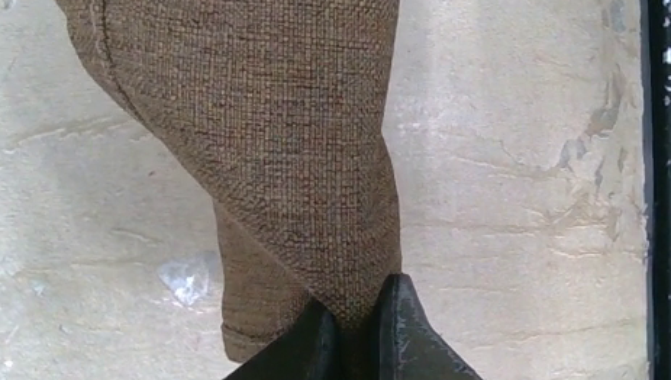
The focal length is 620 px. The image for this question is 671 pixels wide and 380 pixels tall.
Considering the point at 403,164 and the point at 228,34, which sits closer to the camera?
the point at 228,34

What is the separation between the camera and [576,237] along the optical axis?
238 millimetres

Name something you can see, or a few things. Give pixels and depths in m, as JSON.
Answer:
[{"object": "napkin", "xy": [244, 22], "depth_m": 0.106}]

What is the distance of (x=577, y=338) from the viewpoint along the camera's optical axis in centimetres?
24.8

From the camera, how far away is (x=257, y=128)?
0.358 ft

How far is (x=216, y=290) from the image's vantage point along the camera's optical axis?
0.204 m

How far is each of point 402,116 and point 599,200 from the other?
91mm

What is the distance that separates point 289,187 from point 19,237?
0.361 ft

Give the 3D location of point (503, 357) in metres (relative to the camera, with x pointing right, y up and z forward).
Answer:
(0.066, -0.066, 0.240)

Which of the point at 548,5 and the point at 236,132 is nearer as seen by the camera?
the point at 236,132

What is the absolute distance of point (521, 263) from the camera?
0.765 feet

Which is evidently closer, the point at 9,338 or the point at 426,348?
the point at 426,348

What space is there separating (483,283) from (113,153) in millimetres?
135

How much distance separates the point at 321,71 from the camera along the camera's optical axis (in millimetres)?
109

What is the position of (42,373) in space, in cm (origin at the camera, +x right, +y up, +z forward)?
(-8.6, -5.5, 19.5)

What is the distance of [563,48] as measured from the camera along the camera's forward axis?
0.721 feet

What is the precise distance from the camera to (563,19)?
218mm

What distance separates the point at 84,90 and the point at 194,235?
52 millimetres
